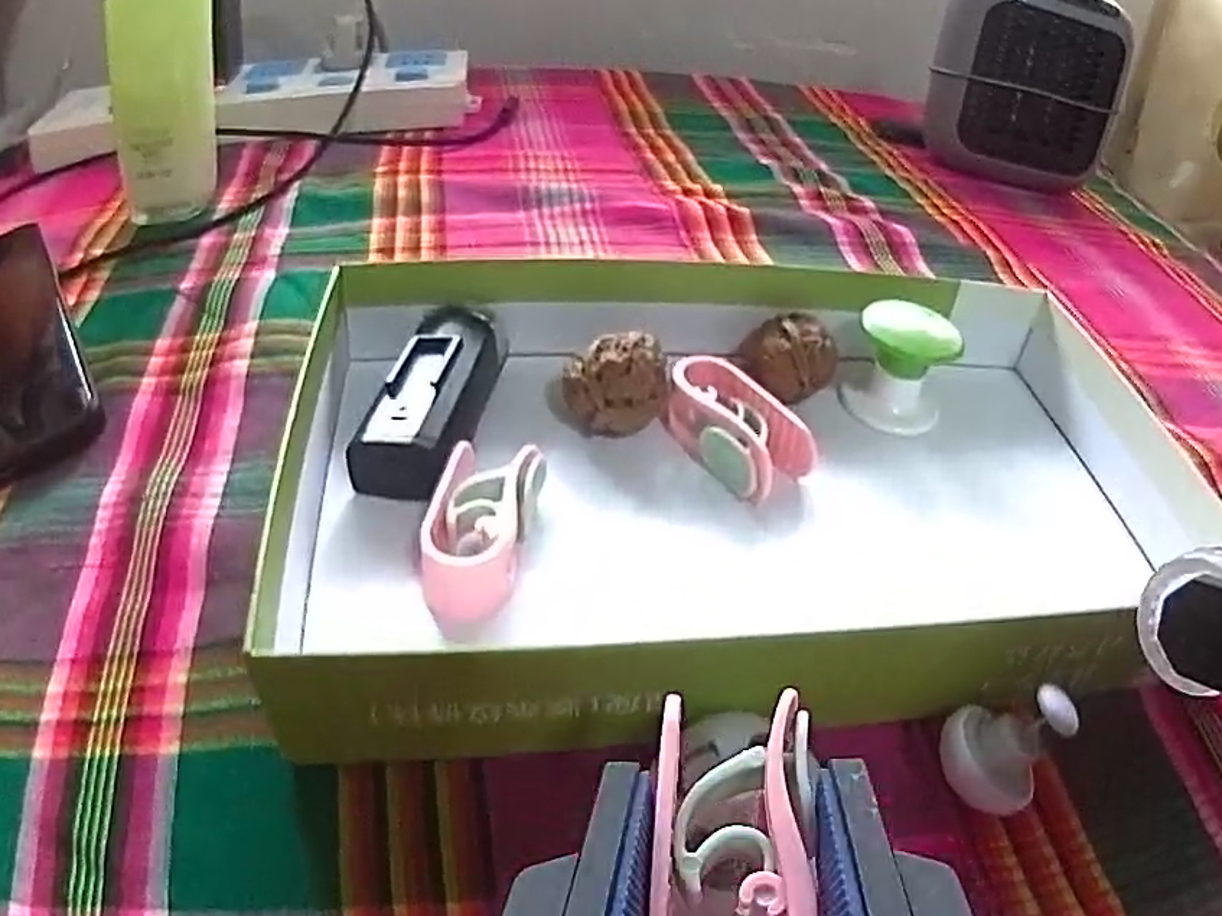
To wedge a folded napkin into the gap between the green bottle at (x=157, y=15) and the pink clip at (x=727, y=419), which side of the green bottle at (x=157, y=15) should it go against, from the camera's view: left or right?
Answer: right
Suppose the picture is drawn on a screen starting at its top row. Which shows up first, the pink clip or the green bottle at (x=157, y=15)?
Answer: the green bottle
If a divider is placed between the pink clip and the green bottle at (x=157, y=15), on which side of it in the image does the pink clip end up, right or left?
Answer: right
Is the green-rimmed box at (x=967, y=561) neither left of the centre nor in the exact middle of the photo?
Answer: yes
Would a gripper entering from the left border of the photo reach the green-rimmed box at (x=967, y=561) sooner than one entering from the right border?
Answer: no
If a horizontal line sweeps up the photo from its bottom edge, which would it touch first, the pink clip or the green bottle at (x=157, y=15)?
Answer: the pink clip
